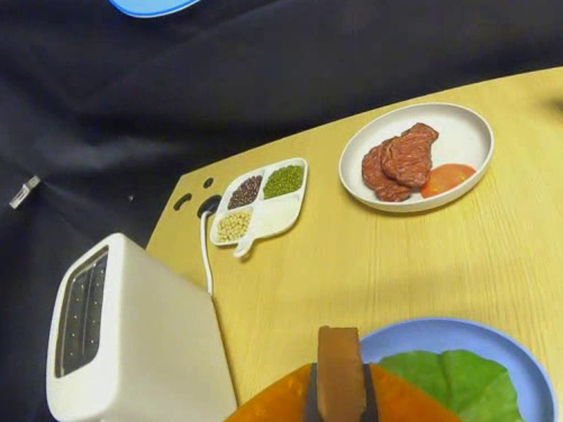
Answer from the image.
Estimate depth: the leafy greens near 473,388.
22.1 cm

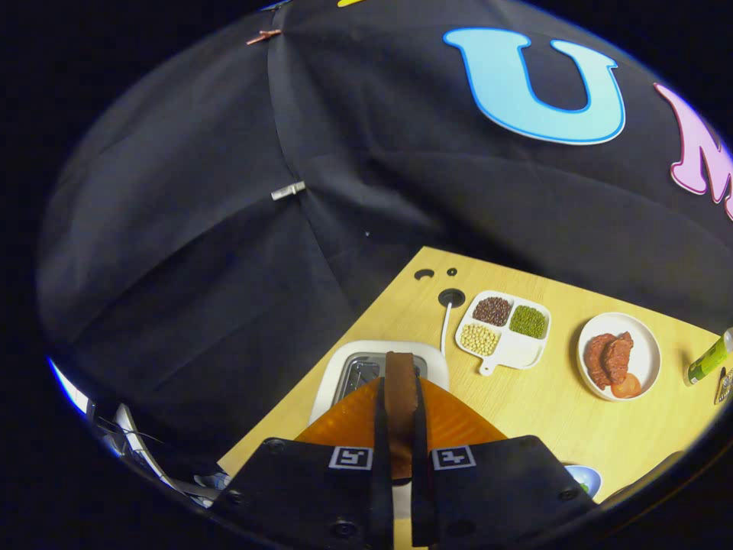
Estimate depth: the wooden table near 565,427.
21.6 cm

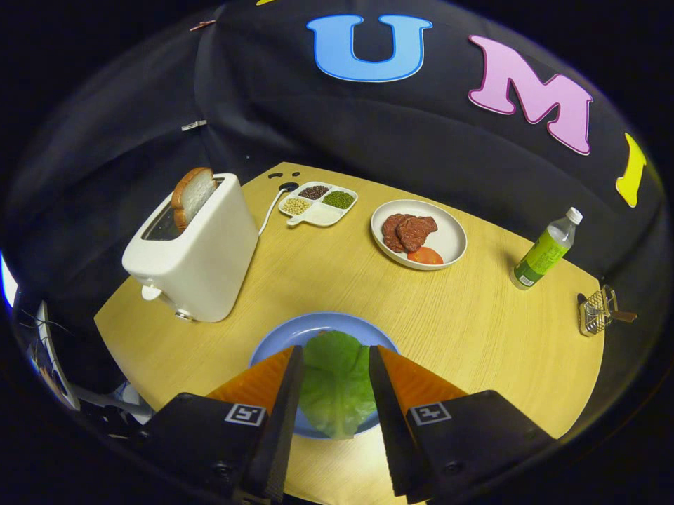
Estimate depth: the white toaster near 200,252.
25.3 cm

